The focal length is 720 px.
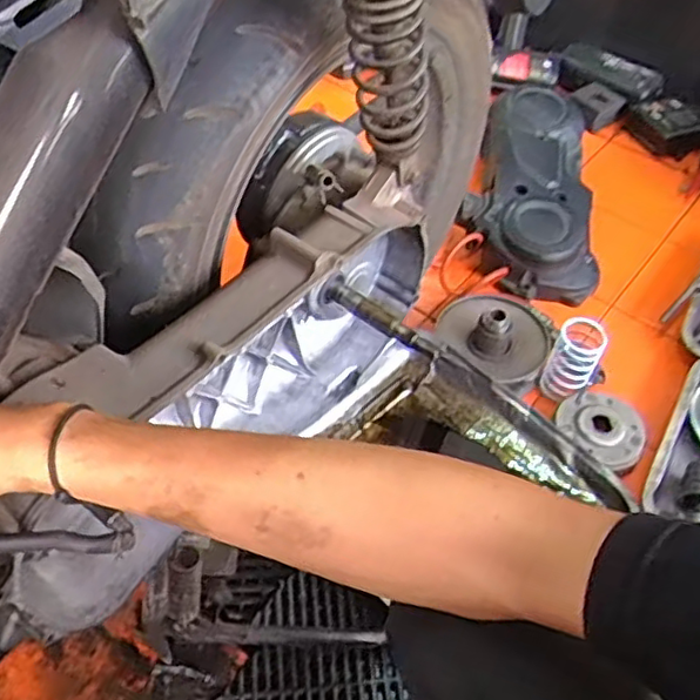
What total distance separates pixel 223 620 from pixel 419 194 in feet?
1.702

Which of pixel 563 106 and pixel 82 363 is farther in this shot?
pixel 563 106

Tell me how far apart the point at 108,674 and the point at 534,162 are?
0.928 metres

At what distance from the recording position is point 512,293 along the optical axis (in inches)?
41.55

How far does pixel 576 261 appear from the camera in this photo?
103.7 centimetres

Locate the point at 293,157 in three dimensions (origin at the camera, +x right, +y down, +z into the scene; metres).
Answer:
(-0.056, -0.188, 0.703)

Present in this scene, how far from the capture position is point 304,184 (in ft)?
2.133

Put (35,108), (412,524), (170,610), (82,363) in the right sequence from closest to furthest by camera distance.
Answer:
(35,108) < (412,524) < (82,363) < (170,610)

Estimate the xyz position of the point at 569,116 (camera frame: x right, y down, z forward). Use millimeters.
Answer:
(356, -379, 1162)

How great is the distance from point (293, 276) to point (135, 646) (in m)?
0.459

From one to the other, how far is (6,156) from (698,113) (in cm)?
132.6

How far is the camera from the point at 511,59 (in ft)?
4.391

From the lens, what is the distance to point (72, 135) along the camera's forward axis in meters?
0.261

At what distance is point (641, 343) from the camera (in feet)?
3.417

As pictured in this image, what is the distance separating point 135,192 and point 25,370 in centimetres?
14.9

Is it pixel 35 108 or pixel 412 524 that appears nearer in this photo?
pixel 35 108

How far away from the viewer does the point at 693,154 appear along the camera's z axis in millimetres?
1253

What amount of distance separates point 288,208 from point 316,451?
356 mm

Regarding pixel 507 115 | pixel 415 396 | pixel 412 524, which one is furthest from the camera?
pixel 507 115

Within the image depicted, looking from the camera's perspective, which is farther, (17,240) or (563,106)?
(563,106)

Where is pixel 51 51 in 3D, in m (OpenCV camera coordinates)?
(-0.105, -0.105, 0.251)

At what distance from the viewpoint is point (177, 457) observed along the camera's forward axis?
0.364 meters

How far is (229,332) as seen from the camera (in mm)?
516
